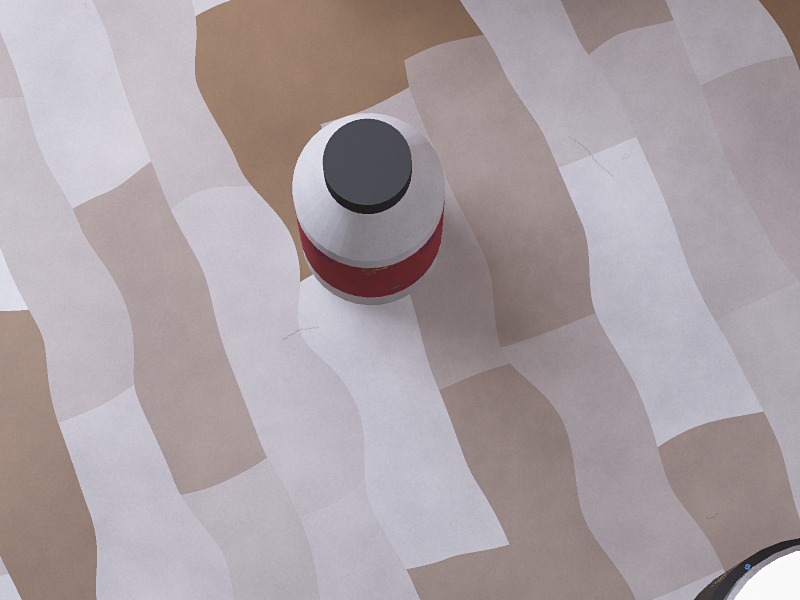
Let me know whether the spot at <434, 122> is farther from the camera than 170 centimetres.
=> no
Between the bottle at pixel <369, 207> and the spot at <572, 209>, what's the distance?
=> 13 centimetres
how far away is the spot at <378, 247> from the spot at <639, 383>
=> 13 centimetres
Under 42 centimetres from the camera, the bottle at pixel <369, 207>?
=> no
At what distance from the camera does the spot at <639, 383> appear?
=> 88 centimetres
